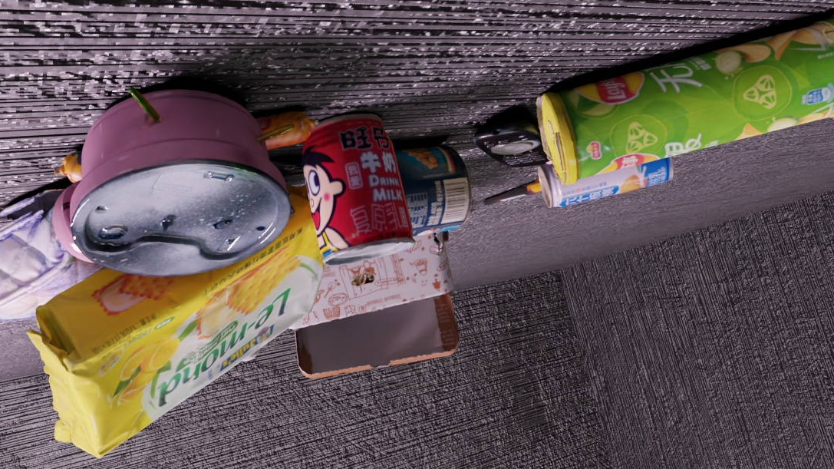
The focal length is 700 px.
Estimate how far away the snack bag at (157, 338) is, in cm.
54.3
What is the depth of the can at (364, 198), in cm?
49.4
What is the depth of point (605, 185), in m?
0.75
